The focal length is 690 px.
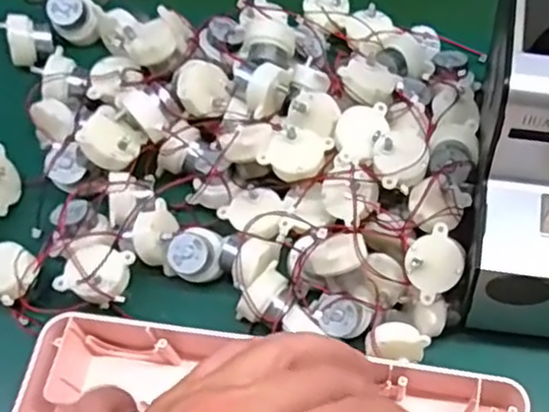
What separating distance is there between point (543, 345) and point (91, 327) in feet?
0.841

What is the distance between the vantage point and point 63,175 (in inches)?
17.95

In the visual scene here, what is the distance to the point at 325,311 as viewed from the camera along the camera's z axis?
37.8 centimetres

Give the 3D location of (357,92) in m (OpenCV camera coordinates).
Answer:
(0.052, -0.070, 0.438)

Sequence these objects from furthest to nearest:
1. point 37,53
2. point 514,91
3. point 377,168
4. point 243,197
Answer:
point 37,53 > point 243,197 > point 377,168 > point 514,91

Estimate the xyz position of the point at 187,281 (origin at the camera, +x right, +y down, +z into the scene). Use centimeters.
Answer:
(-5.0, 4.6, 43.1)

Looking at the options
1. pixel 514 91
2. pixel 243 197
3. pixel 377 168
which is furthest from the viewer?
pixel 243 197

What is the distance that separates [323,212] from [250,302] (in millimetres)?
69

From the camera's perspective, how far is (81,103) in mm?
496

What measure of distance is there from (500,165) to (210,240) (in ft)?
0.570

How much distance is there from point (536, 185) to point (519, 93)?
0.063m

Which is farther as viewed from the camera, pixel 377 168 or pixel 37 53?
pixel 37 53

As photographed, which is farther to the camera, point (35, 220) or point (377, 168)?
point (35, 220)

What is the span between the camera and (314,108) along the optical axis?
16.81 inches

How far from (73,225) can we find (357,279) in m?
0.167

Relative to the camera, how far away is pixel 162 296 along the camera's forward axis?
428 mm

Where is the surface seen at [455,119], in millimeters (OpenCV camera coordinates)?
(110, -53, 418)

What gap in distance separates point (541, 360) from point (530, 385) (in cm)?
1.7

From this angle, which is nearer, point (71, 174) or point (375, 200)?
point (375, 200)

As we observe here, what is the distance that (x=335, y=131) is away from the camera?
416 millimetres

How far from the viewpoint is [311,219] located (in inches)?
16.31

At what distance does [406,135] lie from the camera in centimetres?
39.9

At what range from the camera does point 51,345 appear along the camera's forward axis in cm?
38.0
